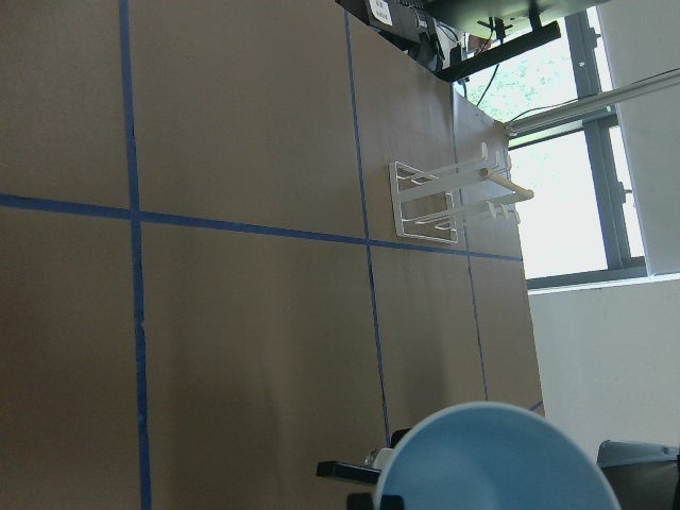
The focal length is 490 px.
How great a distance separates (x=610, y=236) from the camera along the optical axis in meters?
2.543

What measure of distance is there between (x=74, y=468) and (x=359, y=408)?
15.42 inches

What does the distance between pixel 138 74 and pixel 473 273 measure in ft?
2.697

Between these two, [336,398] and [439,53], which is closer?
[336,398]

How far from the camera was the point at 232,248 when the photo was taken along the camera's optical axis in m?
0.555

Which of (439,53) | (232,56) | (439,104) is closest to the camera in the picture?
(232,56)

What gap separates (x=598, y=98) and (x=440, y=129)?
1.734 ft

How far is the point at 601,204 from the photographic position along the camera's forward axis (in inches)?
101.22

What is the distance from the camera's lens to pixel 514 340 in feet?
4.134

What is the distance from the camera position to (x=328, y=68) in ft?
2.514

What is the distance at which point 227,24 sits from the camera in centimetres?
60.2

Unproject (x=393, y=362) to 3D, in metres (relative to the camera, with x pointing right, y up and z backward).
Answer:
(0.085, -0.167, -0.787)

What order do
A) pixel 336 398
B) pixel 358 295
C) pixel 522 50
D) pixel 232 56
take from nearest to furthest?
pixel 232 56 → pixel 336 398 → pixel 358 295 → pixel 522 50

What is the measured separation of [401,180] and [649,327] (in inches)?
74.03

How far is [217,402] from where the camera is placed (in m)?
0.507

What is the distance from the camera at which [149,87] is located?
1.634 ft

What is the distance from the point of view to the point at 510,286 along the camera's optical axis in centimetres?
130.1

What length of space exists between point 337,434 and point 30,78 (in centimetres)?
51.9

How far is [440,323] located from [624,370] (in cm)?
175.5

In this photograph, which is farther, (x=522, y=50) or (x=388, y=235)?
(x=522, y=50)

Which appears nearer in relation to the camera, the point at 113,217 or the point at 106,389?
the point at 106,389

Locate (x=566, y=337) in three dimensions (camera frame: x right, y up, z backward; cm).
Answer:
(109.9, -38.6, -240.0)

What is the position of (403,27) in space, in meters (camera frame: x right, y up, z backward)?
(0.139, 0.512, -1.095)
